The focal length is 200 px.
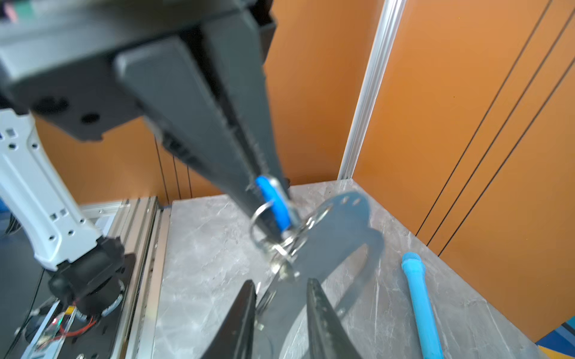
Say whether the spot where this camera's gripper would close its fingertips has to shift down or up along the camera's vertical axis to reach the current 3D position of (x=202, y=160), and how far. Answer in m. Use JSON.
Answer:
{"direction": "up", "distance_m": 0.055}

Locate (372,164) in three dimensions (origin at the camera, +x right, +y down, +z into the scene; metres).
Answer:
(0.350, -0.031, 0.765)

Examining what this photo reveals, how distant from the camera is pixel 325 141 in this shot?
2.560 feet

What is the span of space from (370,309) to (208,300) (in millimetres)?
338

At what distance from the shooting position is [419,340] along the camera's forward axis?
382 millimetres

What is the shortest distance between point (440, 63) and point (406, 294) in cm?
55.0

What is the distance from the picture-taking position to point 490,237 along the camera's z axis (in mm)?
462

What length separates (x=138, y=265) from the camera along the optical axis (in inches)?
17.95

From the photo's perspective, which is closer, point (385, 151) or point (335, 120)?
point (385, 151)

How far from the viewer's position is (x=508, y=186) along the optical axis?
42.7 cm

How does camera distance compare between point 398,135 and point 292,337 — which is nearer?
point 292,337

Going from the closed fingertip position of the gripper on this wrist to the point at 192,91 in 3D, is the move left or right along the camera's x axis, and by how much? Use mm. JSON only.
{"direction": "left", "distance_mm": 27}

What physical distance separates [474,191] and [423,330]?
321mm

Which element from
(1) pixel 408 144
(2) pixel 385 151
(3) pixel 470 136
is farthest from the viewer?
(2) pixel 385 151

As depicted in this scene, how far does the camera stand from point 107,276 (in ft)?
1.095

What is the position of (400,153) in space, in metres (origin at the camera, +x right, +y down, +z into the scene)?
(0.390, -0.060, 0.652)

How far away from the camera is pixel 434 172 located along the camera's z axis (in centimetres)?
56.0

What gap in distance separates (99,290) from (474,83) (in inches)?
33.68

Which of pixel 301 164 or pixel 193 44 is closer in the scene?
pixel 193 44

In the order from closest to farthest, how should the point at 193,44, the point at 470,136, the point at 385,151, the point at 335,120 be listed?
the point at 193,44 → the point at 470,136 → the point at 385,151 → the point at 335,120

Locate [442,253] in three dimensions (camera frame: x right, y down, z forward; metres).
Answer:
(0.450, 0.208, 0.558)

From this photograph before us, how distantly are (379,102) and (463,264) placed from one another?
50.9 centimetres

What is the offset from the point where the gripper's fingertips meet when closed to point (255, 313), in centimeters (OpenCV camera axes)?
(-1.1, 1.2, 0.2)

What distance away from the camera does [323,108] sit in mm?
713

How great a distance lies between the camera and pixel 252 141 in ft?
0.249

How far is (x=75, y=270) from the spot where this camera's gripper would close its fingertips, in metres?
0.372

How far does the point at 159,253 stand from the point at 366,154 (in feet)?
2.445
